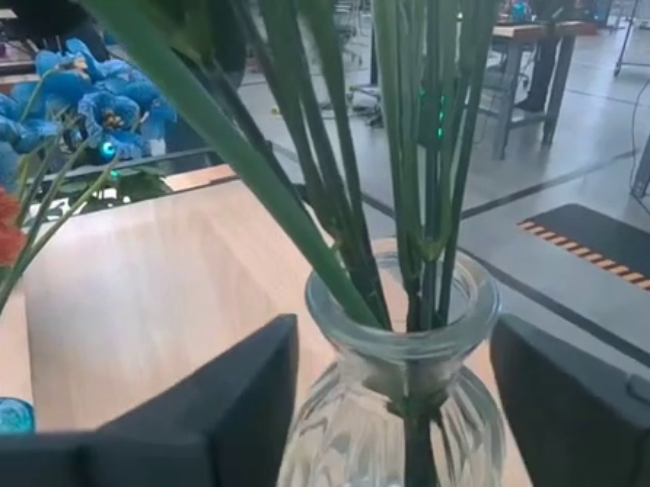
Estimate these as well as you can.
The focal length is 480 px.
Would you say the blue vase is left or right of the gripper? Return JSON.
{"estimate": "left"}
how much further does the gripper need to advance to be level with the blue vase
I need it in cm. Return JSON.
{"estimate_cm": 12.6}
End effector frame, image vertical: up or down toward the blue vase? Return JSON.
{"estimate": "down"}
